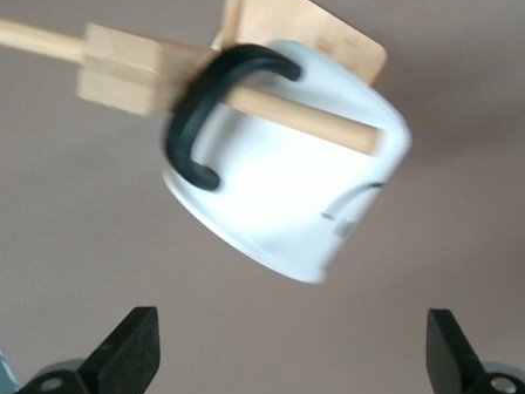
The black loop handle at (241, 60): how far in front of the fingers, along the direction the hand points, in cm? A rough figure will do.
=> 1cm in the pointing direction.
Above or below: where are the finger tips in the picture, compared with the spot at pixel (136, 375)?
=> The finger tips appear above the spot at pixel (136, 375) in the picture.
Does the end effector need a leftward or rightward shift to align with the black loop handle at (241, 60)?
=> Left, I think.
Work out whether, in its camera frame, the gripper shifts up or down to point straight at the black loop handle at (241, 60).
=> Up, as the camera sees it.
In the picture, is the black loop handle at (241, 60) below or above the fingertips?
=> In the picture, the black loop handle at (241, 60) is above the fingertips.
